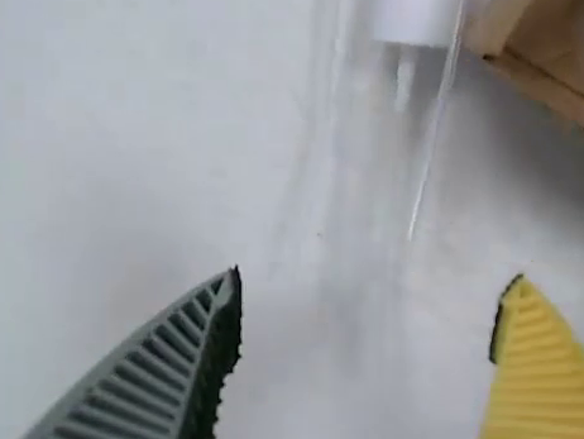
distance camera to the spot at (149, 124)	20.0 cm.
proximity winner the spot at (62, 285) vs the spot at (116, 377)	The spot at (116, 377).
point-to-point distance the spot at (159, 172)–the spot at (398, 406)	12.1 cm.
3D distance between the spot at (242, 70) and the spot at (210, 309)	9.7 cm.
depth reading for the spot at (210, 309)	11.5 cm.
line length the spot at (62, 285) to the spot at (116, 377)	15.1 cm.
